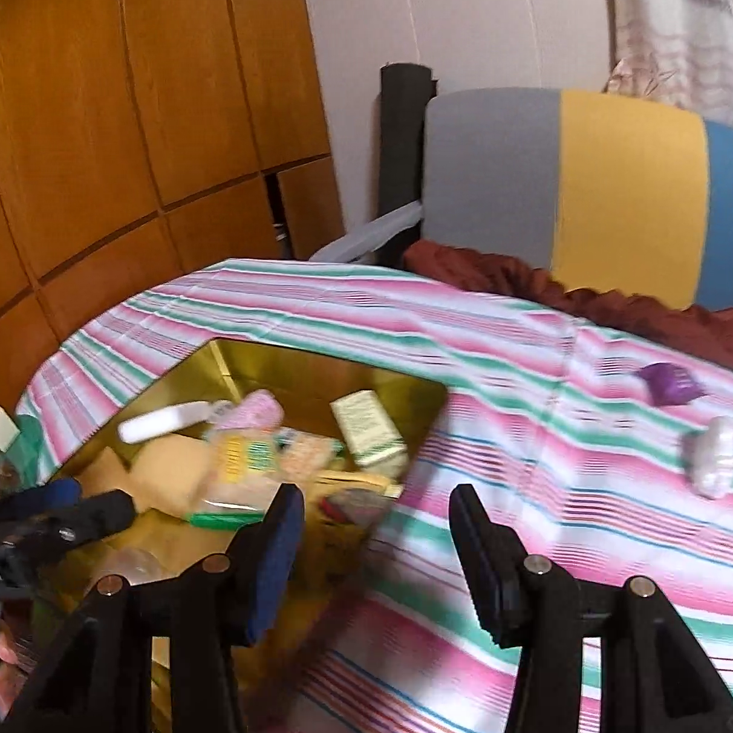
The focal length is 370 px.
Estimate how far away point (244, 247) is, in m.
1.052
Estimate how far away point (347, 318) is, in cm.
45.4
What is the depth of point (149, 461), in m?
0.242
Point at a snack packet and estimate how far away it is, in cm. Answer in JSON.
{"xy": [245, 461], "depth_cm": 22.1}
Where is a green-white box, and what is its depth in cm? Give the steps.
Location: (369, 428)
Opposite edges: (347, 449), (395, 425)
Apparent span = √((395 - 347)² + (449 - 425)²) = 54 px
True span ≈ 3.6 cm
Distance = focal length · true span / apparent span = 370 · 3.6 / 54 = 24.7 cm
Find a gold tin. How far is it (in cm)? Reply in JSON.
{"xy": [215, 358], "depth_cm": 38.3}
